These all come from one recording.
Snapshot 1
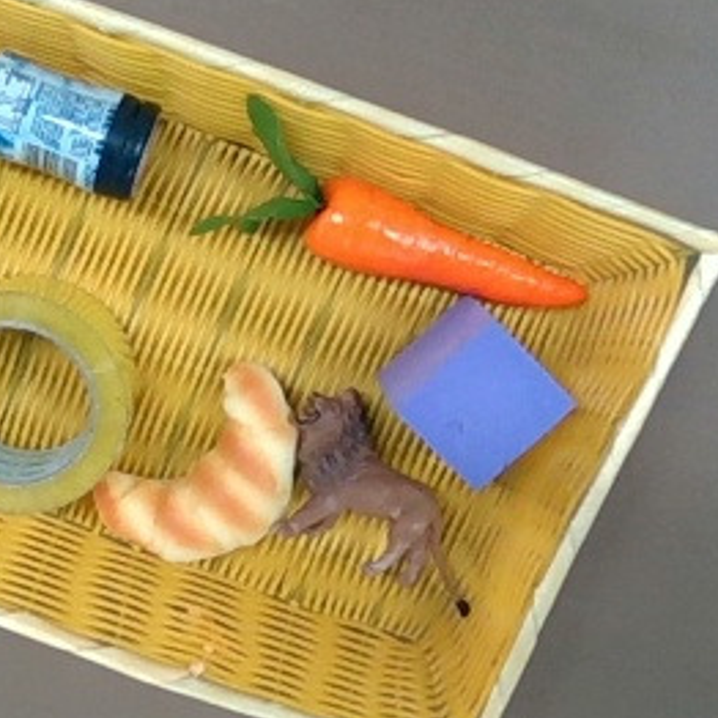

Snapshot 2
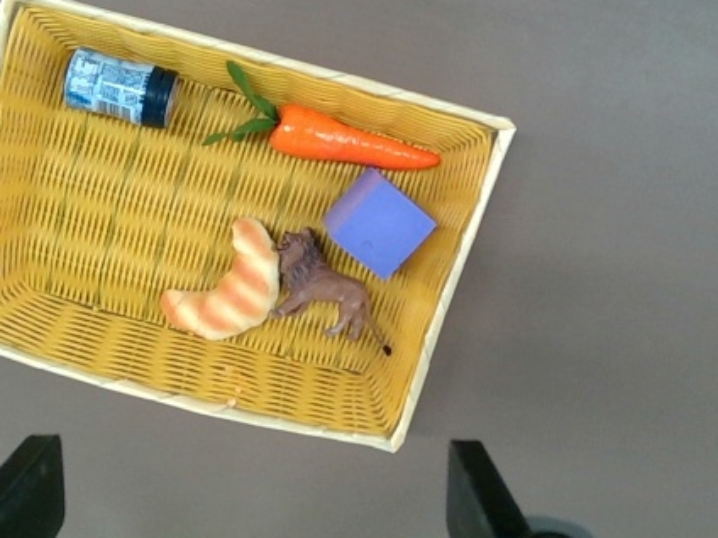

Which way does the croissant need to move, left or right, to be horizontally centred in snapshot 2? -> right
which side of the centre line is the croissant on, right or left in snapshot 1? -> left
